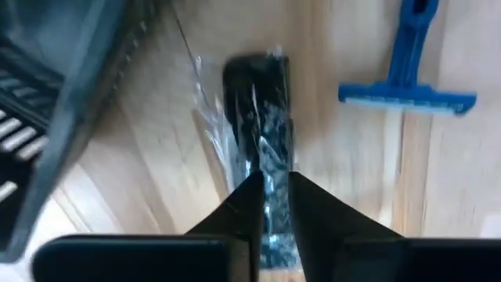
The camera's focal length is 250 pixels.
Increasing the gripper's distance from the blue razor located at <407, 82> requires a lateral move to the left.
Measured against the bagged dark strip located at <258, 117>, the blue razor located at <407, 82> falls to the right in the image.
